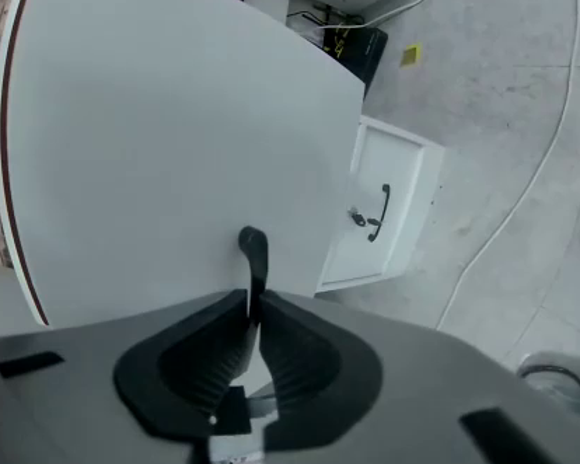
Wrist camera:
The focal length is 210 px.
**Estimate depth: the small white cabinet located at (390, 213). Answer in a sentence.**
The depth of the small white cabinet located at (390, 213) is 0.453 m.

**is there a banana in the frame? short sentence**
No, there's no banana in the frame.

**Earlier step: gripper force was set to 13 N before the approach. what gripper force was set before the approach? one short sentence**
The gripper force was set to 13 N.

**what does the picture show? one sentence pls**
A wrist camera view of a gripper over a large white surface, with a small white cabinet and a cable on a grey floor beyond it.

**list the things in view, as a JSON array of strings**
["gripper", "white flat surface", "small white cabinet", "dark handle", "keys", "white cable", "yellow floor marker", "black object with yellow markings", "grey floor"]

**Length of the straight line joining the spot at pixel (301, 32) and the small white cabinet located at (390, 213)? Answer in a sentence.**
distance from the spot at pixel (301, 32) to the small white cabinet located at (390, 213) is roughly 0.635 m

